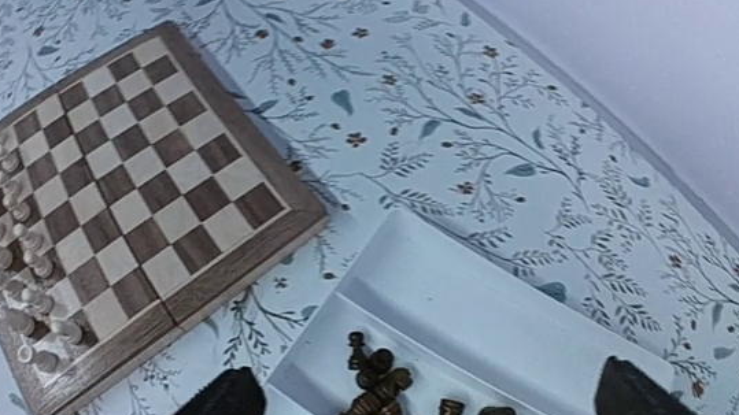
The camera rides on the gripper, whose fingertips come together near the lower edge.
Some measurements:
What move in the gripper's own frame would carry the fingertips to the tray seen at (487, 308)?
52 millimeters right, 169 millimeters down and 203 millimeters forward
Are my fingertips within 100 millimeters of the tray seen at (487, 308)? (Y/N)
N
